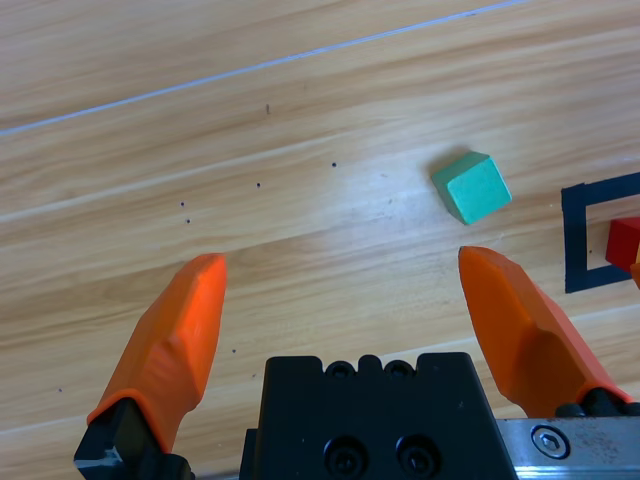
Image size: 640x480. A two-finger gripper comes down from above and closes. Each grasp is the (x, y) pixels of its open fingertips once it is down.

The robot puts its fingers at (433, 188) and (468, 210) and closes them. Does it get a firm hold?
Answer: No

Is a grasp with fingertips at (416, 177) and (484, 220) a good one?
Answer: Yes

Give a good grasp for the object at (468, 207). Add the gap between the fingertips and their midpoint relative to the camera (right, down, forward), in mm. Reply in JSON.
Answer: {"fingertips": [[431, 204], [498, 165]], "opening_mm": 63, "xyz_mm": [122, -48, 329]}

